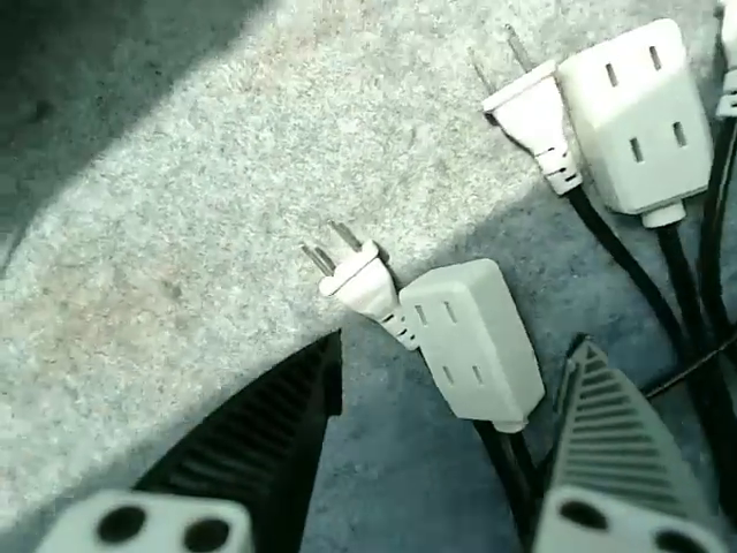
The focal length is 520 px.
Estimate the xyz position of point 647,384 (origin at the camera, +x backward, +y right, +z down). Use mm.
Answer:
(-170, 91, 35)

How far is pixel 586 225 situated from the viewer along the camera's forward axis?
6.41 inches

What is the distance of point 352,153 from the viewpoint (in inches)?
6.62

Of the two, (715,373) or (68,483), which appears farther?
(68,483)

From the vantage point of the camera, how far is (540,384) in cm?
16.2

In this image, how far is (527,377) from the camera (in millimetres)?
158

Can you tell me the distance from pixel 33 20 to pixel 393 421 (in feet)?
0.602

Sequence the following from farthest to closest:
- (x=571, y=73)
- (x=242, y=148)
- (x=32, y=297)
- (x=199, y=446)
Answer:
(x=32, y=297) → (x=242, y=148) → (x=571, y=73) → (x=199, y=446)

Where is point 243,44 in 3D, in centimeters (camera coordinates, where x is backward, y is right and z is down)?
(-16.7, -4.0, -7.4)

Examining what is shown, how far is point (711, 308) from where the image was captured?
15.8 centimetres

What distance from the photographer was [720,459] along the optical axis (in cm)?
16.9

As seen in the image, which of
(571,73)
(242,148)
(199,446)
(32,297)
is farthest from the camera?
(32,297)

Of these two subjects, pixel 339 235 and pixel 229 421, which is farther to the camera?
pixel 339 235

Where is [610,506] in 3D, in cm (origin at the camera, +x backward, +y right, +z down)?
(-7.5, 3.5, 3.3)

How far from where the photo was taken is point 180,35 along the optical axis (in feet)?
0.554

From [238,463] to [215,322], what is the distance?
102mm

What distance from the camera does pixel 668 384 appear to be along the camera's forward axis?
0.538ft

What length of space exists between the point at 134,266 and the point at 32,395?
0.070m

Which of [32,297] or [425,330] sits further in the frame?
[32,297]

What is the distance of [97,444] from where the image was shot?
202mm

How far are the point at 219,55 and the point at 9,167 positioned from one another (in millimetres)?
87

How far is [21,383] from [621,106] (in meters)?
0.227
